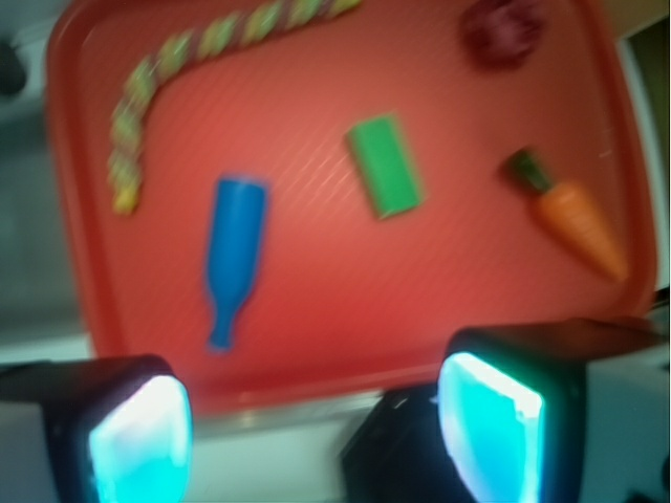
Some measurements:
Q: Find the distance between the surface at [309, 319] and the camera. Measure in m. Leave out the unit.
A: 0.234
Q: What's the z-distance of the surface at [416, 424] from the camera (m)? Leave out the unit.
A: 0.218
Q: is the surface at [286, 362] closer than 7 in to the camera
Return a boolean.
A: false
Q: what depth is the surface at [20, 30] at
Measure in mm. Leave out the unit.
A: 216
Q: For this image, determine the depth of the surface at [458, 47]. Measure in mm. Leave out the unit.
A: 228
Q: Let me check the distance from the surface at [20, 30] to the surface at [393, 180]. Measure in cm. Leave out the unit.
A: 28.8
